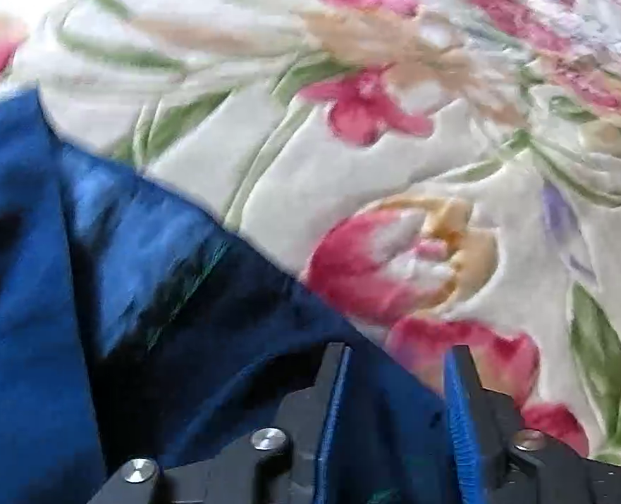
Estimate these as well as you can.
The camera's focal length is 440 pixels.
**How far does pixel (569, 151) lie from the point of view of this shot? I need it in millimeters. Roughly is fine.**
~401 mm

**So how much further back is pixel (381, 310) than pixel (90, 417), then? I need it in millimeters. Roughly is fine.**
~95 mm

**So how far is pixel (90, 417) from pixel (28, 313)? I need it in millimeters. Roughly is fine.**
~52 mm

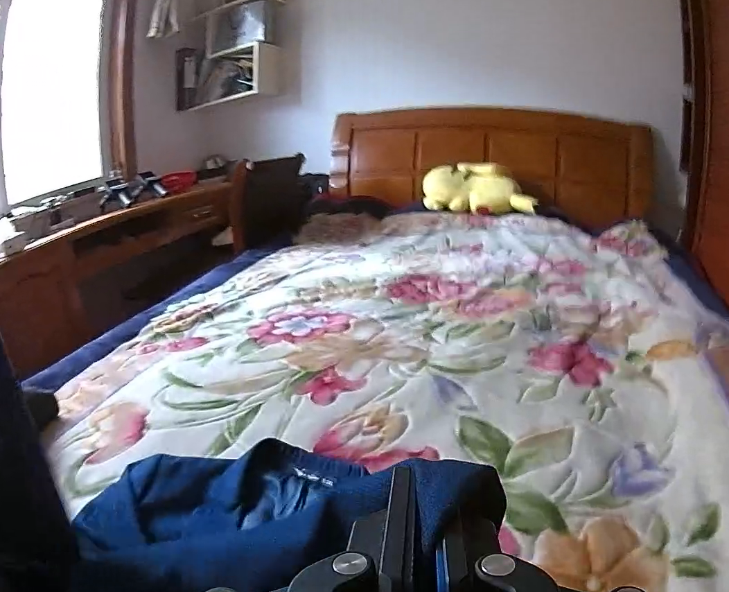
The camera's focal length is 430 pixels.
**How far does pixel (221, 234) lie from the point of view of this shot? I need it in millimeters. Roughly is fine.**
~1863 mm

**So how far is pixel (231, 415) from pixel (680, 331)? I need it in millimeters. Roughly is fine.**
~782 mm

